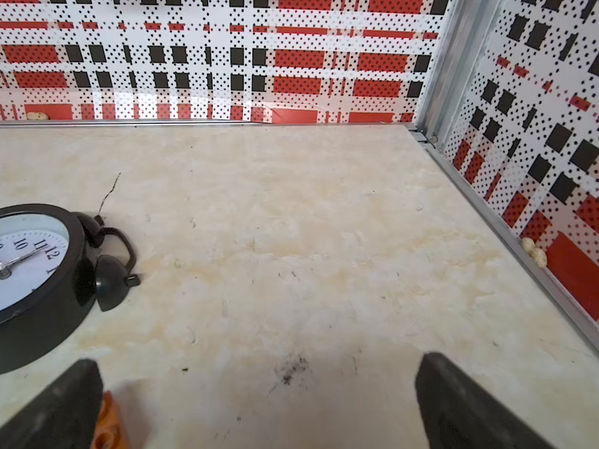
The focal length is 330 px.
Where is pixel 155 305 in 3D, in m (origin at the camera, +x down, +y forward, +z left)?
(0.054, 0.229, 0.104)

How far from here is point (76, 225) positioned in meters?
0.22

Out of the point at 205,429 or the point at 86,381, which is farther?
the point at 205,429

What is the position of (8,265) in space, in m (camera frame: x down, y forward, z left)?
(0.027, 0.200, 0.197)

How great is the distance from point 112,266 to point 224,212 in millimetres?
114

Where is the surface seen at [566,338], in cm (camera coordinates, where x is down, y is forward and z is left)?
(7.2, 26.1, -18.0)

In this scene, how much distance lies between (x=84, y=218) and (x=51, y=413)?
0.21 m

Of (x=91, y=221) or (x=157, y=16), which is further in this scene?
(x=157, y=16)

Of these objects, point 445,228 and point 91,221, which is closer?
point 91,221

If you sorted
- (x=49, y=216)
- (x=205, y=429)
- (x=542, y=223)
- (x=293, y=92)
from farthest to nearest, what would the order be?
1. (x=293, y=92)
2. (x=542, y=223)
3. (x=49, y=216)
4. (x=205, y=429)

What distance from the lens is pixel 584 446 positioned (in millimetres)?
212

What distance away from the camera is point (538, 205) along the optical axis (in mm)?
381

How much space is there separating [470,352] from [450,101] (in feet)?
1.15

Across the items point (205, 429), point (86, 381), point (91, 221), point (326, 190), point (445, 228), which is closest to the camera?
point (86, 381)

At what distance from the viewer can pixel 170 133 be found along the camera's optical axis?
0.40 m

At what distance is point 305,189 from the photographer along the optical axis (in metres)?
0.35

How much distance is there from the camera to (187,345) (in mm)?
212

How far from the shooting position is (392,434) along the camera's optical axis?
0.651 ft

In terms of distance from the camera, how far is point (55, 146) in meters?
0.35

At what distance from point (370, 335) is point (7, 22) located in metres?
0.53

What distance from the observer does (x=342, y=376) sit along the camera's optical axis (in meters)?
0.22

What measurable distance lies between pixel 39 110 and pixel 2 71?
0.202 ft

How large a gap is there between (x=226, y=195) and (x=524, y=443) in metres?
0.29
